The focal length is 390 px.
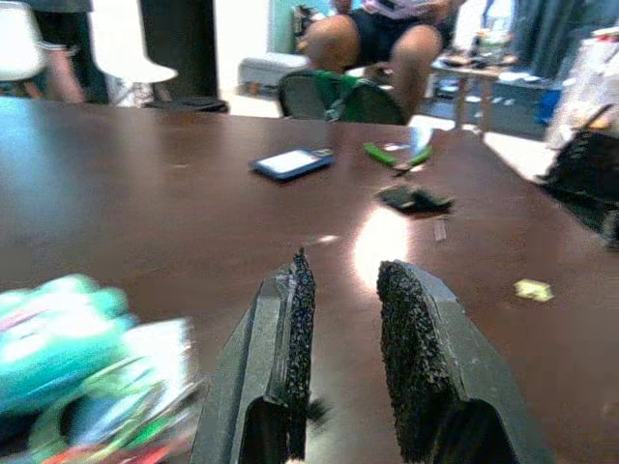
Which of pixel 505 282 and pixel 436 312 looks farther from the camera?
pixel 505 282

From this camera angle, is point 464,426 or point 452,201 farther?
point 452,201

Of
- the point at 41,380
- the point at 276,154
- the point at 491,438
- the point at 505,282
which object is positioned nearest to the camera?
the point at 491,438

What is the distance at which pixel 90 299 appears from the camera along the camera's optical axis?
247 mm

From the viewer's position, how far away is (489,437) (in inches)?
2.50

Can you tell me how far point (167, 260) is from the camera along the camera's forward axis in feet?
1.174

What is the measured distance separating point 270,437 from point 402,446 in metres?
0.031

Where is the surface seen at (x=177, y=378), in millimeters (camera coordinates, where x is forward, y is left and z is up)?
(226, 77, -88)

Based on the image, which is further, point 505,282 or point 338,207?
point 338,207

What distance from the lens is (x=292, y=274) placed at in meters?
0.095

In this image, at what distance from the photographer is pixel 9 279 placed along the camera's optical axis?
0.320 meters

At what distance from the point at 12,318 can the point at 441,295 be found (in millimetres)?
230

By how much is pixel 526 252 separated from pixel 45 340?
1.306 ft

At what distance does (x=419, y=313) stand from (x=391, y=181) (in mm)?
476

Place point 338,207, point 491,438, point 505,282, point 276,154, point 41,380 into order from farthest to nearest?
point 276,154 > point 338,207 > point 505,282 > point 41,380 > point 491,438

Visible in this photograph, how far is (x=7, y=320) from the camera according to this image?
21.0 cm

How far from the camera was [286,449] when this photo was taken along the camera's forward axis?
69 mm

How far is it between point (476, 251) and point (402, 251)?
0.074 metres

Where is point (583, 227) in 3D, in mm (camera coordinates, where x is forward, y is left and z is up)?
(441, -310, 0)

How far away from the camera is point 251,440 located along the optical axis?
6.3cm

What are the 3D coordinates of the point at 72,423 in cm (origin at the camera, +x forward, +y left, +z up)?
(19.5, 11.9, -9.8)

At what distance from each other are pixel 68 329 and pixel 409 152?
56.4 cm

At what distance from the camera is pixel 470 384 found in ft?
0.217
